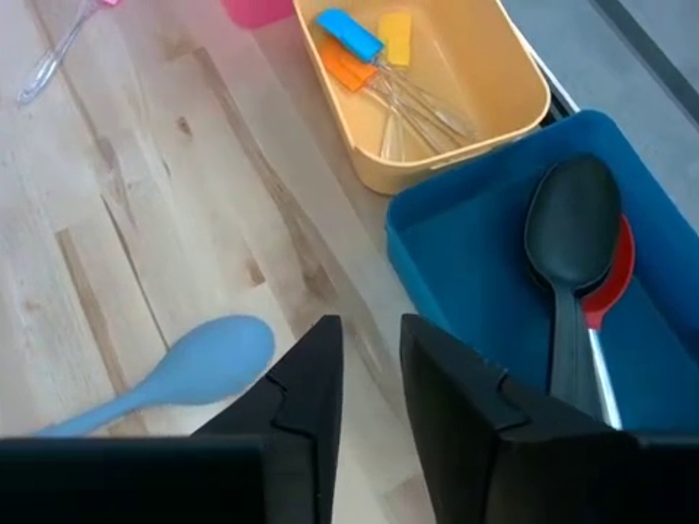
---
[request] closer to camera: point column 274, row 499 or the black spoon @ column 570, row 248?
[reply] point column 274, row 499
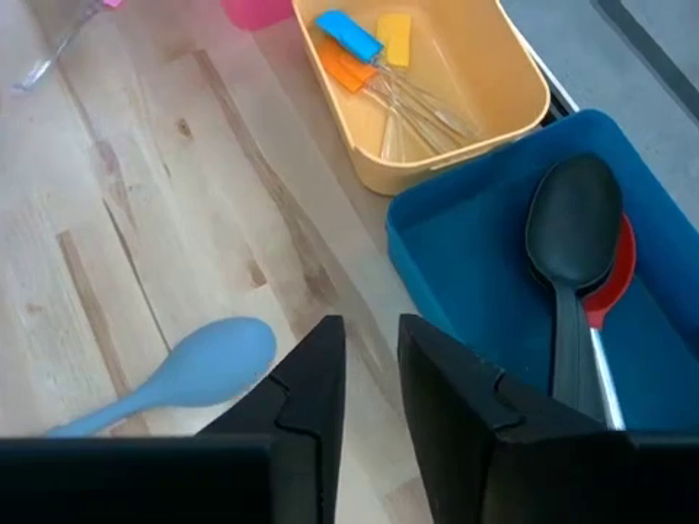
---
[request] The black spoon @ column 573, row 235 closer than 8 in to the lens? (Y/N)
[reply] N
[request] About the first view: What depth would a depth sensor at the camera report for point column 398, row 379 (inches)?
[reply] 13.7 in
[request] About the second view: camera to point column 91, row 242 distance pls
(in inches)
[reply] 14.3 in
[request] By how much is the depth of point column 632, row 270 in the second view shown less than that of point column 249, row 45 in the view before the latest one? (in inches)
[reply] 2.7 in
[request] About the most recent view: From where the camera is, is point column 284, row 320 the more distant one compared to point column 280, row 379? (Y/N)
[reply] Y
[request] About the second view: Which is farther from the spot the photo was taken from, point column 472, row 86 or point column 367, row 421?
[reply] point column 472, row 86
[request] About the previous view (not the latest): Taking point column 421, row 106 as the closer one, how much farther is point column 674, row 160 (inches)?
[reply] 41.0 in
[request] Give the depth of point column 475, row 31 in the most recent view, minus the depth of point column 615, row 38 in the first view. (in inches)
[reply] -47.1 in
